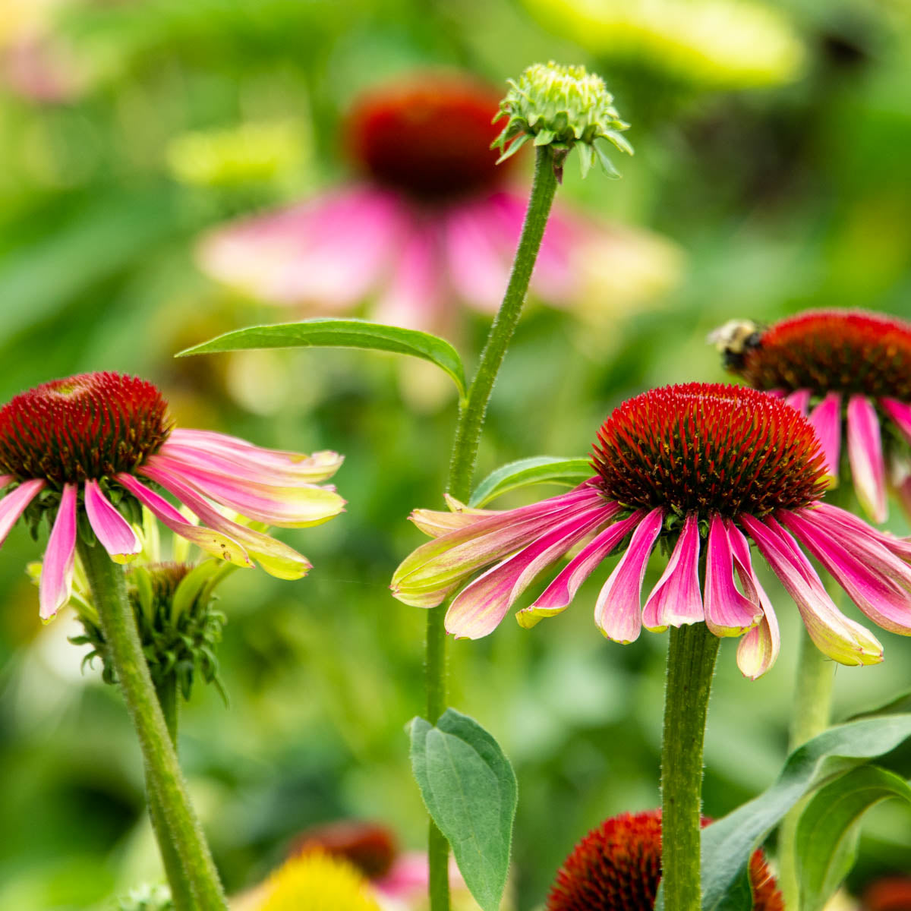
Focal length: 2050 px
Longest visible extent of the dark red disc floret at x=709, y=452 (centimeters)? 3.4 centimeters
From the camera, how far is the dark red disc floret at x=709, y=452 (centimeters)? 30.2 centimeters
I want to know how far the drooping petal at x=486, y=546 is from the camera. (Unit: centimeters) 30.1 centimeters
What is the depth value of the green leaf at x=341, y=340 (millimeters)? 298 millimeters
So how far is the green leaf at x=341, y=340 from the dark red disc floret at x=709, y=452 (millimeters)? 57 millimeters
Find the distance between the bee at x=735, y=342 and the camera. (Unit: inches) 15.7 inches
